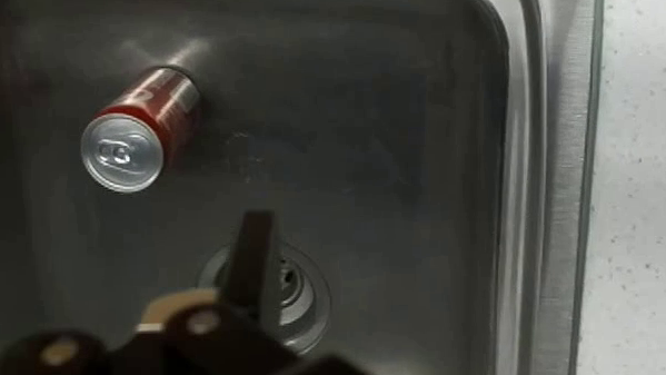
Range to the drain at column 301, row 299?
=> Approx. 681 mm.
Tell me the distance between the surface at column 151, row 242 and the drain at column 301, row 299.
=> Approx. 132 mm.
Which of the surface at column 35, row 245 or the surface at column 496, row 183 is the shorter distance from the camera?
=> The surface at column 496, row 183.
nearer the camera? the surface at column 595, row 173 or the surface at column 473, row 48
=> The surface at column 595, row 173.
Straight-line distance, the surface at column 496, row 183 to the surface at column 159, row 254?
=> Approx. 307 mm.
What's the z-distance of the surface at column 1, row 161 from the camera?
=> Approx. 598 mm.
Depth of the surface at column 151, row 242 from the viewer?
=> Approx. 668 mm.
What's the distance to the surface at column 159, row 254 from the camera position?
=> Approx. 671 mm.
